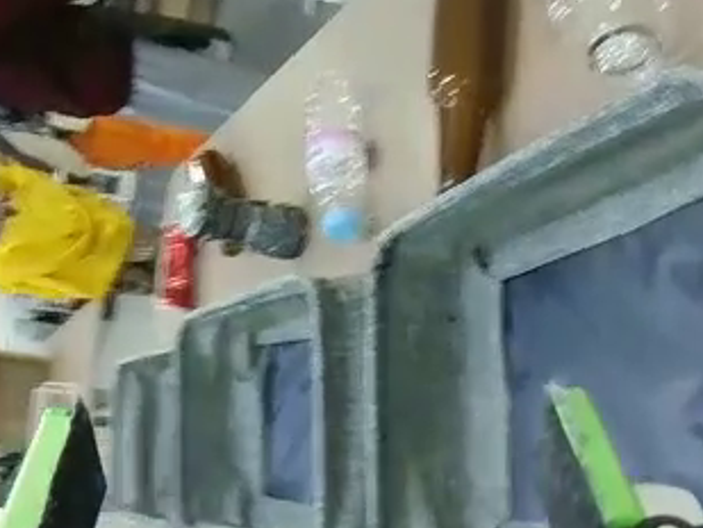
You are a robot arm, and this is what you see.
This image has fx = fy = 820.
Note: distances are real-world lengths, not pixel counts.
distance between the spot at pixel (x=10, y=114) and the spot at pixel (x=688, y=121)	89.7 inches.
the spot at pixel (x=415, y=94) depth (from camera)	27.7 inches.
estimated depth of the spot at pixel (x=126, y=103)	91.9 inches.
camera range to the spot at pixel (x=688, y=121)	14.3 inches.
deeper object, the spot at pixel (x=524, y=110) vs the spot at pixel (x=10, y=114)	The spot at pixel (x=10, y=114).
